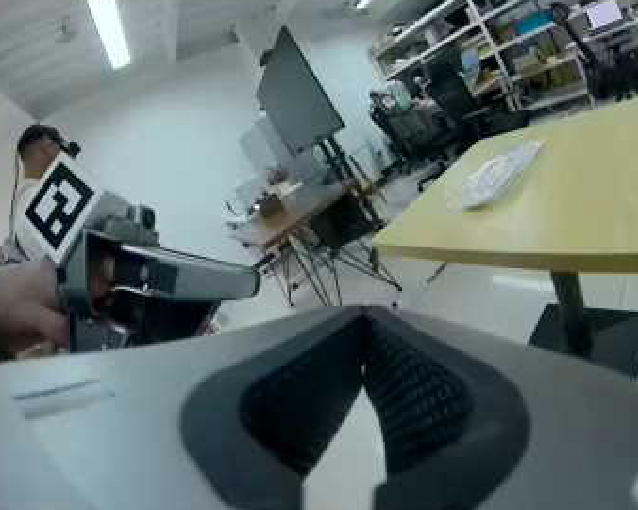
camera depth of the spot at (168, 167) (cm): 290.2
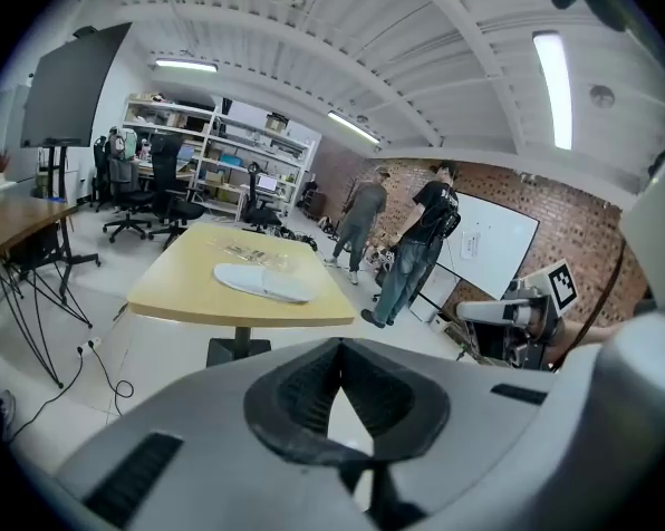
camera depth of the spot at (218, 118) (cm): 209.1
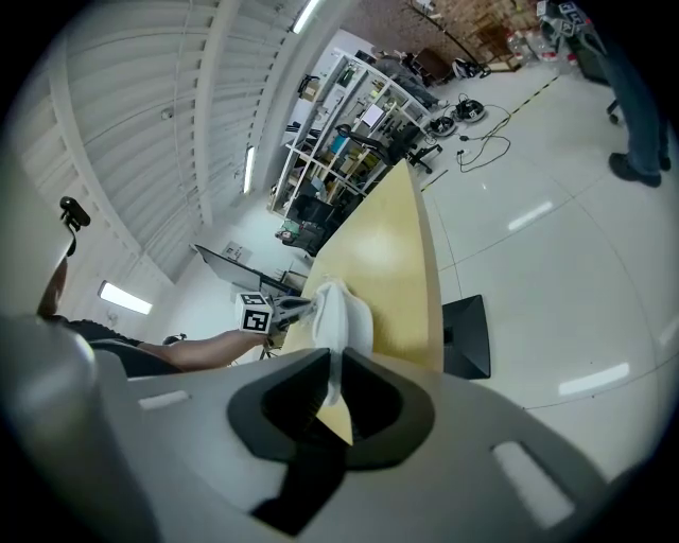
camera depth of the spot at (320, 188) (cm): 270.5
